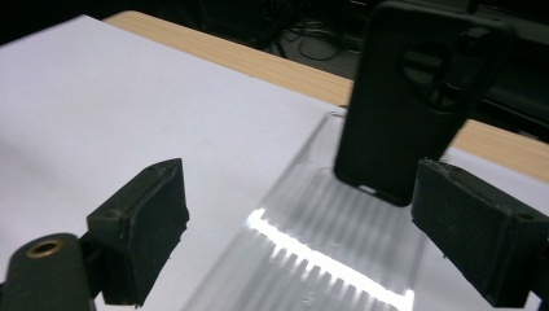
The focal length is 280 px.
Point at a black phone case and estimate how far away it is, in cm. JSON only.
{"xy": [418, 101], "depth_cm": 19.4}
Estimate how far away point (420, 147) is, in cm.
21.4
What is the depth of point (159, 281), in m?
0.22
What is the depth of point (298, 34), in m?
1.83
